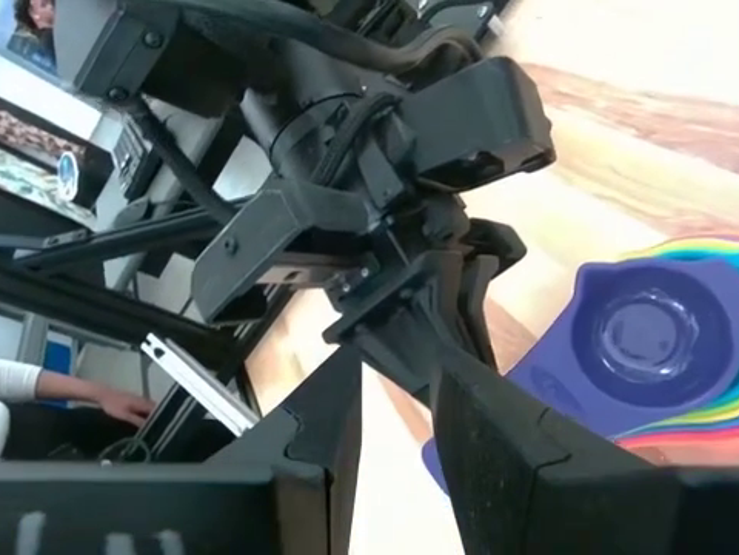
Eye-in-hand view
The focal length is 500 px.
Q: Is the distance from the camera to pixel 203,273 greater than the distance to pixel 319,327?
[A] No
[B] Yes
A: [A]
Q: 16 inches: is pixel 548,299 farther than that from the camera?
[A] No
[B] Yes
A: [A]
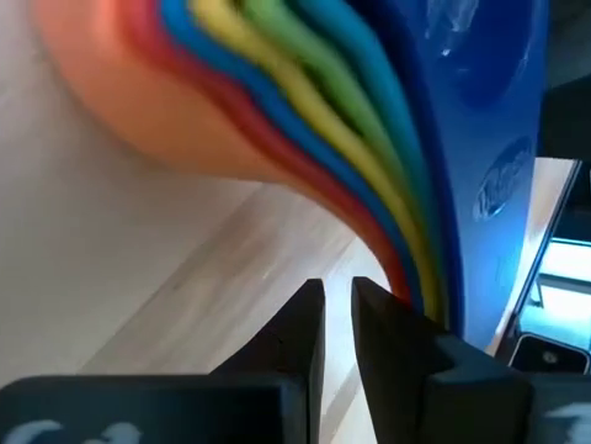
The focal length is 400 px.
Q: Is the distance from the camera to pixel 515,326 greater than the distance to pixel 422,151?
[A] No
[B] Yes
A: [B]
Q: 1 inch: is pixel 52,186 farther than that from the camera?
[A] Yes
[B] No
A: [A]
